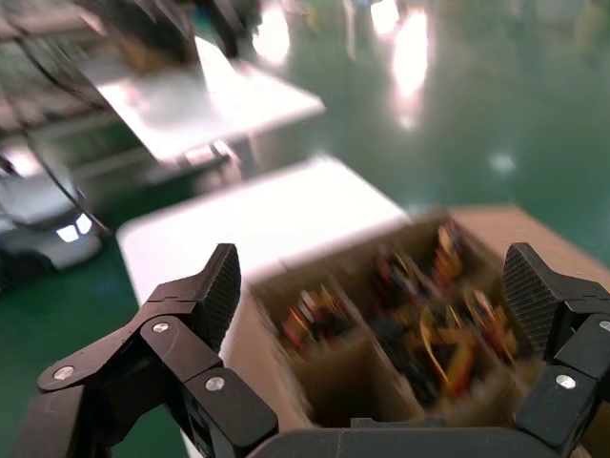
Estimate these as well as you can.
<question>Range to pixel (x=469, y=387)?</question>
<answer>35 centimetres.</answer>
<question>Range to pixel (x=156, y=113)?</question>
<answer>156 centimetres.</answer>
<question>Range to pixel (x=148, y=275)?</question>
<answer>82 centimetres.</answer>
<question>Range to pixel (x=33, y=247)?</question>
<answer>170 centimetres.</answer>
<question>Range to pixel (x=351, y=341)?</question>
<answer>38 centimetres.</answer>
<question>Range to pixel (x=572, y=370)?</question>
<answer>8 centimetres.</answer>
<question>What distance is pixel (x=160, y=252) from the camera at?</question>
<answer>88 centimetres.</answer>
